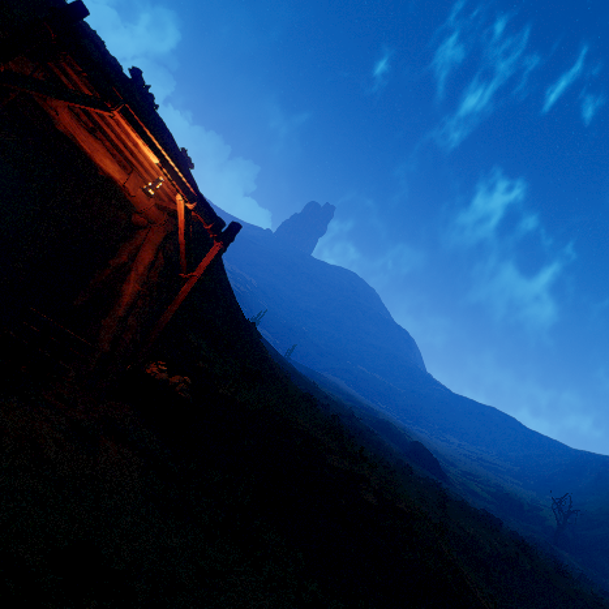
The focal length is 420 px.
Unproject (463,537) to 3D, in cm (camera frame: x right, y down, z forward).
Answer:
(677, 990, 1704)

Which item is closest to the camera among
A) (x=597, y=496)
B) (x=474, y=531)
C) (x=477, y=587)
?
(x=477, y=587)

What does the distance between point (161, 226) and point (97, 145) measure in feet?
7.60

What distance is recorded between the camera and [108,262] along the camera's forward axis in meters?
10.8

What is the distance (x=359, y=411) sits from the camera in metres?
62.5

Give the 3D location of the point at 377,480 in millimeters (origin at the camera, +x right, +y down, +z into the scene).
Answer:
(1762, 4192, 9742)

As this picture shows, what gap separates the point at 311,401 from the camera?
54.2ft

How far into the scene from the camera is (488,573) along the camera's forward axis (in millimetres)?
15958

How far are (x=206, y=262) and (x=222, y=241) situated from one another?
0.60 metres

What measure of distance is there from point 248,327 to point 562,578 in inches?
807

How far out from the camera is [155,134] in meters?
8.18

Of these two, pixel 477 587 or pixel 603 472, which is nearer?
pixel 477 587

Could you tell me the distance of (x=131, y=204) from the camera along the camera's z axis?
36.8ft

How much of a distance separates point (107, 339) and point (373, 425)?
54.6 meters

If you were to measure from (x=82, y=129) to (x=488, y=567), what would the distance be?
20.1 meters

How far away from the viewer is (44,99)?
8423 mm

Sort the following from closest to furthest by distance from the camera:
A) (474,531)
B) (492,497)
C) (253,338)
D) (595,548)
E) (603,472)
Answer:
(253,338)
(474,531)
(595,548)
(492,497)
(603,472)

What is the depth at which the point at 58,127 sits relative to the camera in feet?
29.2

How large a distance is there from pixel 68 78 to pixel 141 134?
1.94 m

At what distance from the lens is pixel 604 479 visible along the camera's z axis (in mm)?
67979

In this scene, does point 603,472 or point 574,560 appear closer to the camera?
point 574,560

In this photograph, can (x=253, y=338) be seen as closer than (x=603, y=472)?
Yes

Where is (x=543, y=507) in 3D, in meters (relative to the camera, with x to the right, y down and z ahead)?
(35.13, 29.92, 58.21)
